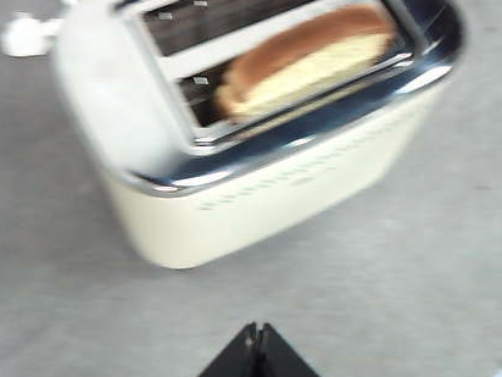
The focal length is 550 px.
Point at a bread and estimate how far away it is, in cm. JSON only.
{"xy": [336, 45], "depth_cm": 32.6}
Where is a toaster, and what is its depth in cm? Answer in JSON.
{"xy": [201, 186], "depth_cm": 31.2}
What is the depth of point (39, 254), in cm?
47.0
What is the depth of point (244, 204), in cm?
36.7
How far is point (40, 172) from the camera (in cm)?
49.5
